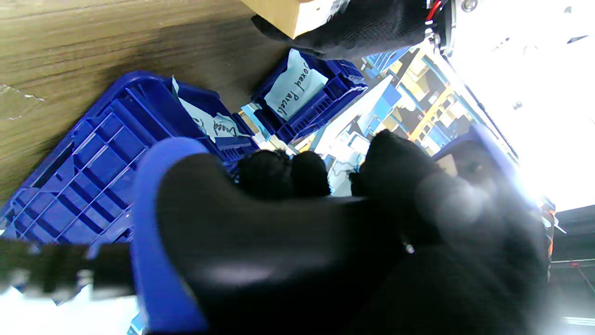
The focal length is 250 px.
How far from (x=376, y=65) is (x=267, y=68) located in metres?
0.692

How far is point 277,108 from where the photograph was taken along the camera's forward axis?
1.878 ft

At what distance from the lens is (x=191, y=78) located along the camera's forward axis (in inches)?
14.75

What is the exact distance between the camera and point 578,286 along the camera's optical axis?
2072 millimetres

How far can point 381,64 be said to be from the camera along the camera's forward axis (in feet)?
3.512

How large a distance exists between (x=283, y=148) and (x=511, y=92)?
1.241m

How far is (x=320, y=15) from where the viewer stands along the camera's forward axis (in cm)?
21.2

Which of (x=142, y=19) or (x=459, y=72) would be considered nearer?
(x=142, y=19)

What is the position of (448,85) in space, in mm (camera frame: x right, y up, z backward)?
(650, 347, -1120)

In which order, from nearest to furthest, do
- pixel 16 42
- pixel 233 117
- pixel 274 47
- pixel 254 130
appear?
1. pixel 16 42
2. pixel 233 117
3. pixel 274 47
4. pixel 254 130

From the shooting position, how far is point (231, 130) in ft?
1.297

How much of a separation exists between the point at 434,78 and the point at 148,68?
3.790 feet

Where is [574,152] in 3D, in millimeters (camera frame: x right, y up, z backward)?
(2227, 97, -2028)

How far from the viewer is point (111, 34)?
0.231 m

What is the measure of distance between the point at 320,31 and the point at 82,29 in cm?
20.4

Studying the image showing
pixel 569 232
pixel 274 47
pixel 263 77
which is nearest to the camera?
pixel 274 47

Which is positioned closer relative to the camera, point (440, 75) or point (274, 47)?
point (274, 47)

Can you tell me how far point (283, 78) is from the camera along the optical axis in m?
0.535

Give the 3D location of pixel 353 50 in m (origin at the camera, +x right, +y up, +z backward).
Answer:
(0.050, 0.112, -0.249)

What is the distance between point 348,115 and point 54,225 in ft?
2.713

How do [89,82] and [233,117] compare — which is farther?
[233,117]

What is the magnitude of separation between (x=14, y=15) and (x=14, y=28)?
1.1 cm

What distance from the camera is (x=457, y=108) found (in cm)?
111.4
